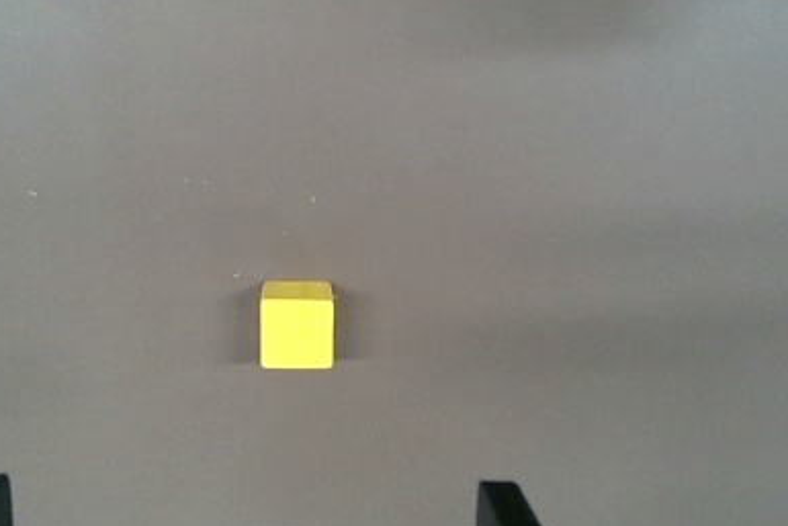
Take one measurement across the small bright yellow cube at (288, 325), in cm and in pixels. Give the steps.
True span ≈ 4.8 cm
Edges: (260, 325), (332, 325)
Span in pixels = 332 - 260 = 72 px
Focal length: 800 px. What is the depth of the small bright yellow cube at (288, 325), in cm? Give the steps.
Depth = focal length × true span / span in pixels = 800 × 4.8 / 72 = 53.3 cm
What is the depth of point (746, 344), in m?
0.594
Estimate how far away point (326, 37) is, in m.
0.548
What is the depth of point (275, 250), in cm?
57.7
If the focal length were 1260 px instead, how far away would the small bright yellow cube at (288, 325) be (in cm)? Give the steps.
Depth = focal length × true span / span in pixels = 1260 × 4.8 / 72 = 84.0 cm
